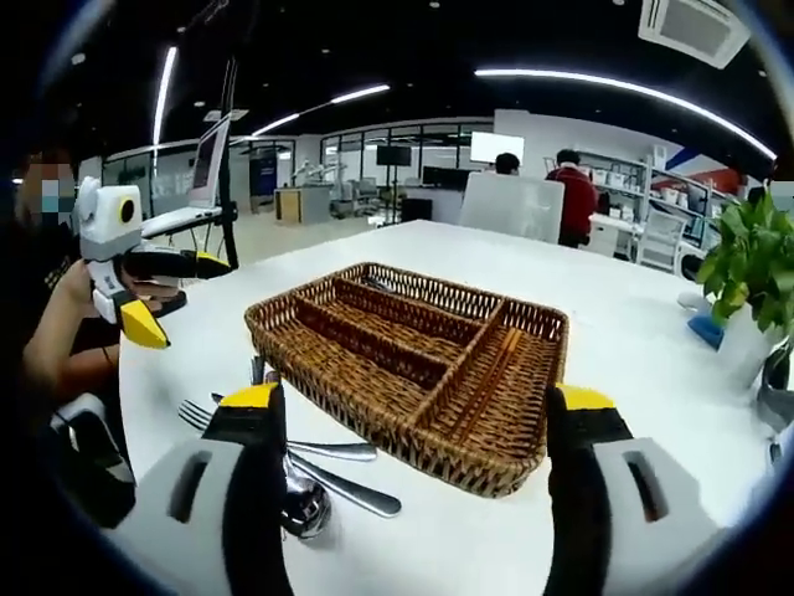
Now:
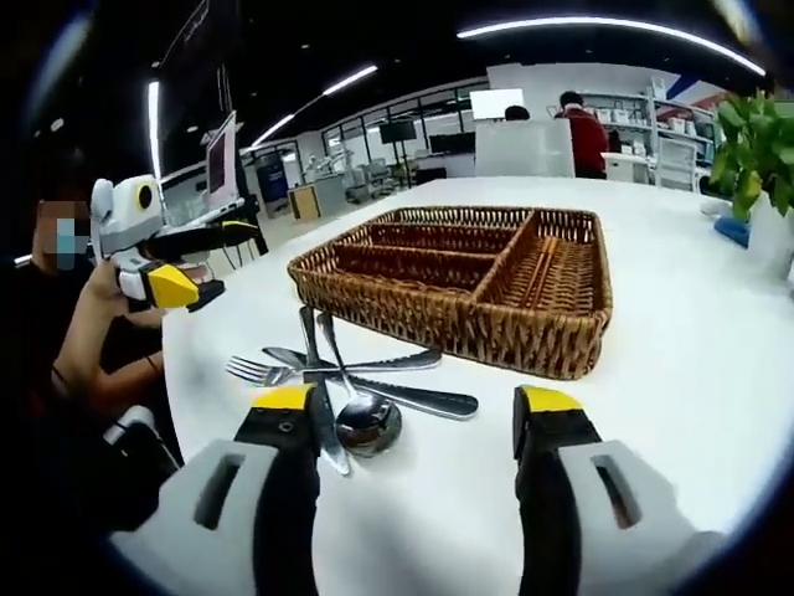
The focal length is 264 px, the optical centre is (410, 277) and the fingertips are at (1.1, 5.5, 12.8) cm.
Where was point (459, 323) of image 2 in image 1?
[396, 435]
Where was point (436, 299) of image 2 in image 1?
[377, 411]
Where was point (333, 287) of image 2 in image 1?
[284, 356]
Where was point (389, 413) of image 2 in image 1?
[322, 497]
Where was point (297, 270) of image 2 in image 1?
[253, 321]
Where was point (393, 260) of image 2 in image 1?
[349, 332]
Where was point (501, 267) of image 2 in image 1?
[451, 378]
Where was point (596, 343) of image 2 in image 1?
[520, 480]
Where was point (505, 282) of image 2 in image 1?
[454, 386]
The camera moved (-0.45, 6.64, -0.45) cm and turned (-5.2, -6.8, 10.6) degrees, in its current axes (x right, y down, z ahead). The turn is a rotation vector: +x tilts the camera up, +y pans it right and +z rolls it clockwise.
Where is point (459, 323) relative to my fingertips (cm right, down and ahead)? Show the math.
Same point in image 1: (396, 435)
Lens distortion: too large to triangulate
Depth ≈ 18.1 cm
Right of the camera = (x - centre x) * depth / focal length = (459 - 410) * 18.1 / 264 = 3.4 cm
Down from the camera = (y - centre y) * depth / focal length = (323 - 277) * 18.1 / 264 = 3.2 cm
Offset = (right, down, depth) - fingertips = (3.4, 3.2, 18.1) - (1.1, 5.5, 12.8) = (2.3, -2.3, 5.3) cm
Between the fingers? no
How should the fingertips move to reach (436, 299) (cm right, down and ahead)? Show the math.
Same point in image 1: (377, 411)
Lens distortion: too large to triangulate
Depth ≈ 18.5 cm
Right of the camera = (x - centre x) * depth / focal length = (436 - 410) * 18.5 / 264 = 1.8 cm
Down from the camera = (y - centre y) * depth / focal length = (299 - 277) * 18.5 / 264 = 1.5 cm
Offset = (right, down, depth) - fingertips = (1.8, 1.5, 18.5) - (1.1, 5.5, 12.8) = (0.7, -4.0, 5.7) cm
Between the fingers? no
